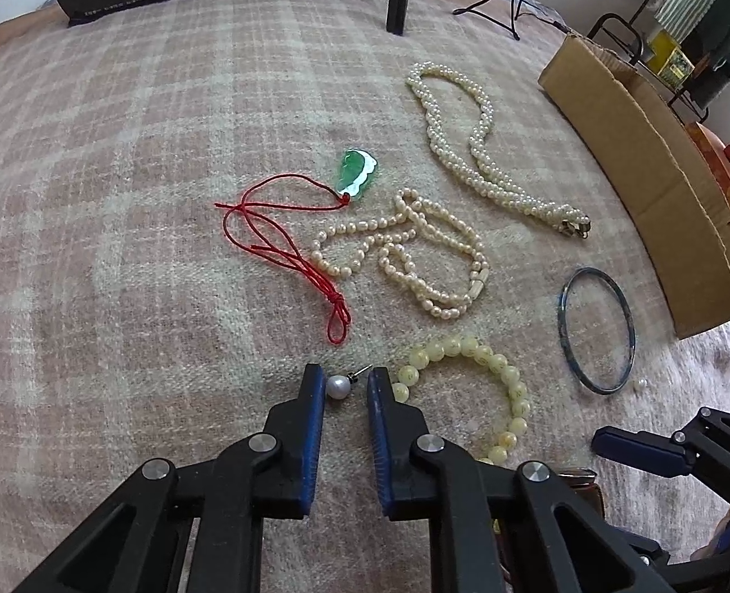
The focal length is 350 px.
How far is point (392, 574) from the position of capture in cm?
9.6

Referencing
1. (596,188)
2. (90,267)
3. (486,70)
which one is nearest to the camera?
(90,267)

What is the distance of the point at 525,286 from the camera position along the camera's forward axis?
151mm

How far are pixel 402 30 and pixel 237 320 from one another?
0.26 m

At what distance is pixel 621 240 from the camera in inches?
7.43

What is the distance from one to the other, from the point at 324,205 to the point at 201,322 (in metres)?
0.07

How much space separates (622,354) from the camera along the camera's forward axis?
15.6 centimetres

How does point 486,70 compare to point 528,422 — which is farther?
point 486,70

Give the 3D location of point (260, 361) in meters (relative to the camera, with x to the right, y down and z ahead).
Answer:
(-0.035, 0.022, 0.112)

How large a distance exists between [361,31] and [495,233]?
18.5 cm

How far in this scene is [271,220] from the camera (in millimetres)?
131

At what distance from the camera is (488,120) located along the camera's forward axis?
0.613 feet

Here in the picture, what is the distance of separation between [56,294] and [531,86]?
13.87 inches

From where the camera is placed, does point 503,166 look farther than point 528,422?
Yes

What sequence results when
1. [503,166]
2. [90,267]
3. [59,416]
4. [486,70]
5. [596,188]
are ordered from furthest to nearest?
[486,70] → [596,188] → [503,166] → [90,267] → [59,416]

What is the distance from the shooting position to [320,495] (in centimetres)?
10.1

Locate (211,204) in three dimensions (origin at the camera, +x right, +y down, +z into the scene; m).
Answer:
(-0.062, -0.037, 0.127)

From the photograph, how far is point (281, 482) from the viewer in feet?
0.22

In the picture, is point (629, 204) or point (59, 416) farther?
point (629, 204)

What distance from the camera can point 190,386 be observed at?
0.336 ft

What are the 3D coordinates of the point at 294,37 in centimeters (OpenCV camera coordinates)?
(-4.4, -17.5, 18.3)

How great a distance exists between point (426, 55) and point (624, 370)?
248mm

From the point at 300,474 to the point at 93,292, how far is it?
4.01 inches
